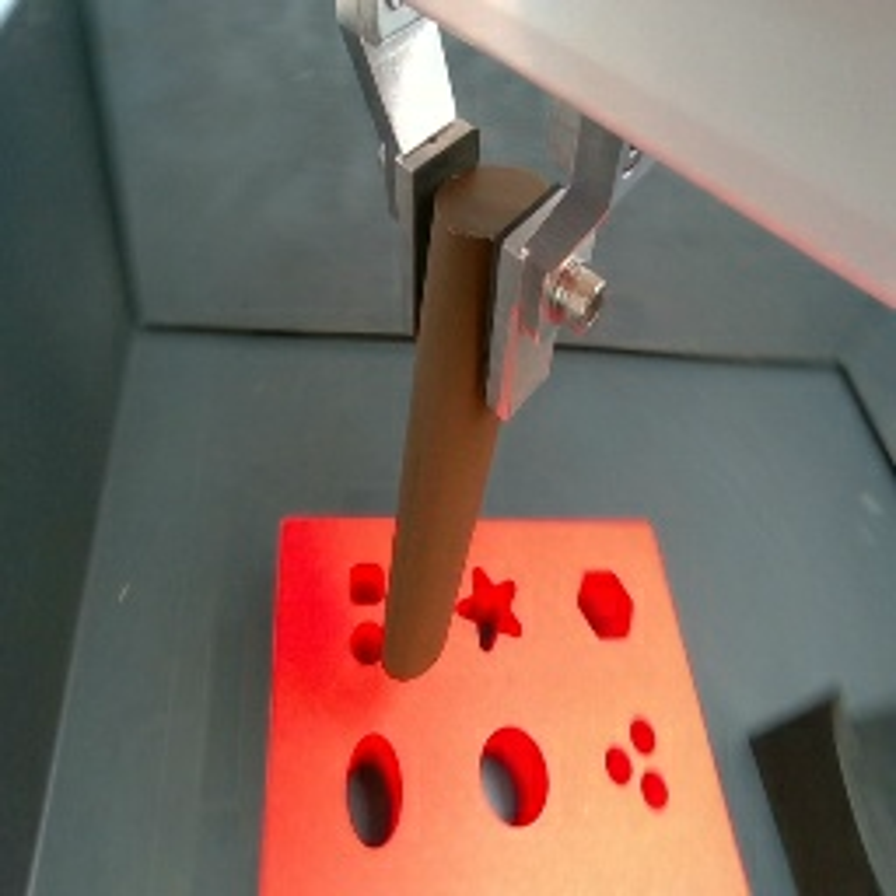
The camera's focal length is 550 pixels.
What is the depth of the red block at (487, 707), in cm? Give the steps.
Real size ~ 22.8 cm
Edges: (271, 707), (698, 707)
Size in pixels = 698 - 271 = 427 px
Depth = focal length * real size / size in pixels = 550 * 22.8 / 427 = 29.4 cm
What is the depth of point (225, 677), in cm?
31.0
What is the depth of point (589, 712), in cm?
29.0
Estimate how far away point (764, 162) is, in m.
0.061
